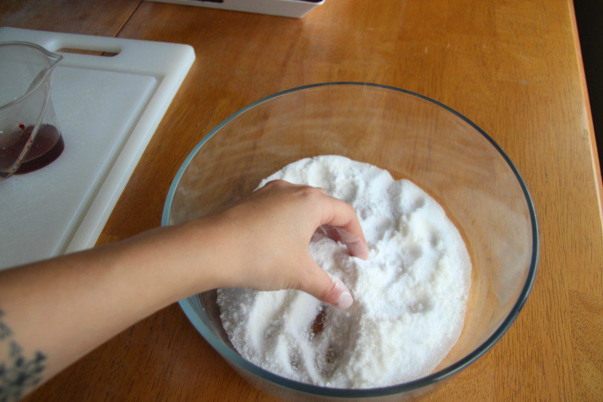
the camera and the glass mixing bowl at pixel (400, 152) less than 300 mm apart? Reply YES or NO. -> NO
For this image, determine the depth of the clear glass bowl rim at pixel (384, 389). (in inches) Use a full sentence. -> The range from the camera to the clear glass bowl rim at pixel (384, 389) is 13.3 in.
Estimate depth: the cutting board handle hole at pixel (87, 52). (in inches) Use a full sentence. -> In this image, the depth of the cutting board handle hole at pixel (87, 52) is roughly 26.2 in.
